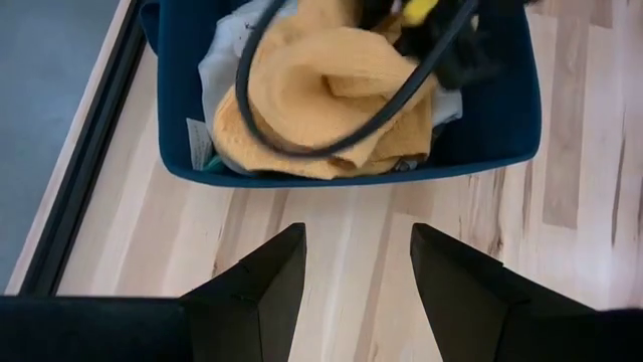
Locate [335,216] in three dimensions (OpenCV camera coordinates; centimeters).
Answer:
(1.2, 3.5, 35.4)

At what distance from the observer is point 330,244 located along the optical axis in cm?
34.8

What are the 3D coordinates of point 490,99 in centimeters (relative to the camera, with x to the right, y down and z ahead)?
(14.9, -7.6, 28.9)

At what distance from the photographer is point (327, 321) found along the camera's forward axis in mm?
334

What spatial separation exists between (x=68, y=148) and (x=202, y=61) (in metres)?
0.18

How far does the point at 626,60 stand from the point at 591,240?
24.9cm

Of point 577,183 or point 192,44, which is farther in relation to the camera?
point 577,183

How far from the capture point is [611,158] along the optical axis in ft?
1.30

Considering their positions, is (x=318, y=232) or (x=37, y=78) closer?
(x=318, y=232)

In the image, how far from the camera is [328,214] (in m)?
0.35

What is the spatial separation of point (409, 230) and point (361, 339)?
0.408ft

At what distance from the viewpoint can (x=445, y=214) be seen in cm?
36.5

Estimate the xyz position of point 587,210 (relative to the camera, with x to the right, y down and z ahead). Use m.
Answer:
(0.311, 0.031, 0.380)

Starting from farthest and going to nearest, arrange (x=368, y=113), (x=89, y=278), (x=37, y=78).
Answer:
(x=37, y=78), (x=89, y=278), (x=368, y=113)

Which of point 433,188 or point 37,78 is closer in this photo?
point 433,188

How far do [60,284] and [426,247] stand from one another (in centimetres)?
37.6

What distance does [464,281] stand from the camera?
0.07 meters

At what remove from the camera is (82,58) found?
3.700 ft

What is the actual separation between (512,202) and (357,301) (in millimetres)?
212

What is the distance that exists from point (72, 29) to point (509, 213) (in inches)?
58.08

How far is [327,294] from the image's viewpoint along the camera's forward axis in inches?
13.32

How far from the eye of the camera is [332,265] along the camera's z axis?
0.34m

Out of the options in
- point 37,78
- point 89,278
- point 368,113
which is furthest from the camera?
point 37,78
